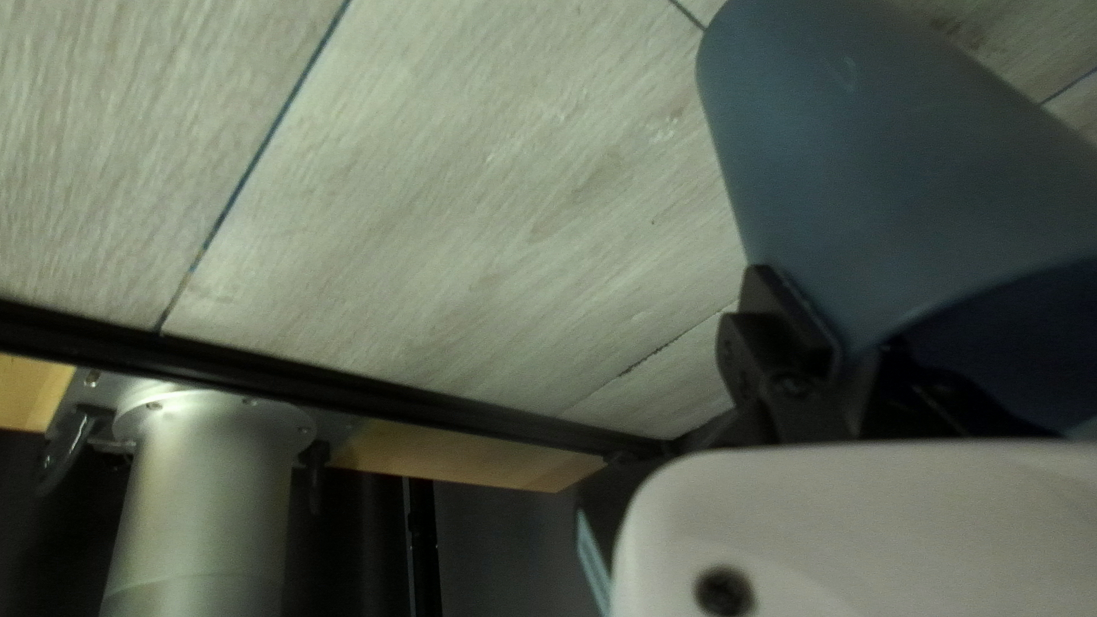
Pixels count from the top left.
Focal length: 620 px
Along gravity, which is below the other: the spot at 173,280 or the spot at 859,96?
The spot at 173,280.
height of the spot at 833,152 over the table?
0.124m.
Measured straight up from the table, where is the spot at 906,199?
0.145m.
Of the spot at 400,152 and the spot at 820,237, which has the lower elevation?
The spot at 400,152.
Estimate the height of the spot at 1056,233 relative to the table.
0.164m.
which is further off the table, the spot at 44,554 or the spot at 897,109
The spot at 897,109.
